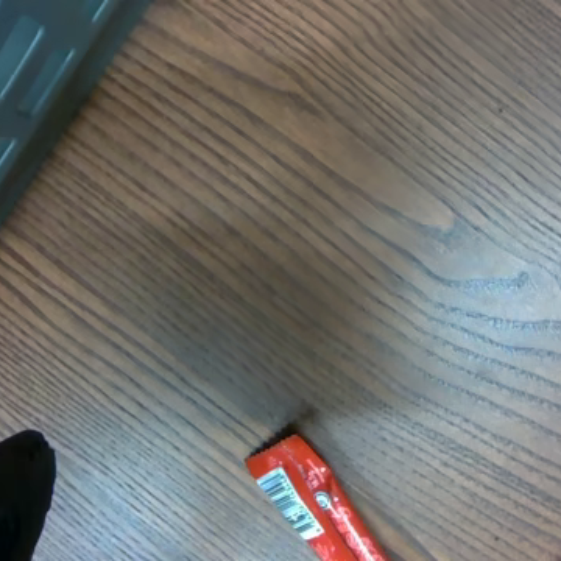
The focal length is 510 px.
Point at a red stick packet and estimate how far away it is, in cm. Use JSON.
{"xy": [290, 472], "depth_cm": 21.8}
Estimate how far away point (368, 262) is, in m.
0.220
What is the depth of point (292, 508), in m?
0.219
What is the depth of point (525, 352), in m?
0.221
